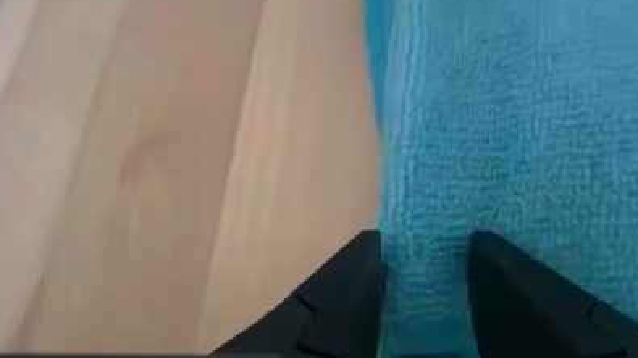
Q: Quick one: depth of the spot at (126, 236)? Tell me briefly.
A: The camera is 0.148 m from the spot at (126, 236).
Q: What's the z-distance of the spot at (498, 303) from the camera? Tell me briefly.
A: Somewhere near 0.081 m.
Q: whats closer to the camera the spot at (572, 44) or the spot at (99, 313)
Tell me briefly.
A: The closer one is the spot at (572, 44).
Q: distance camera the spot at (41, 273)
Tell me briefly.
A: It's roughly 0.152 m from the lens.
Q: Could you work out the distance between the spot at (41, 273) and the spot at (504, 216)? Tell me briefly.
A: ~0.124 m
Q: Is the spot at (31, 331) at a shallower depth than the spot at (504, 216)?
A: Nope.
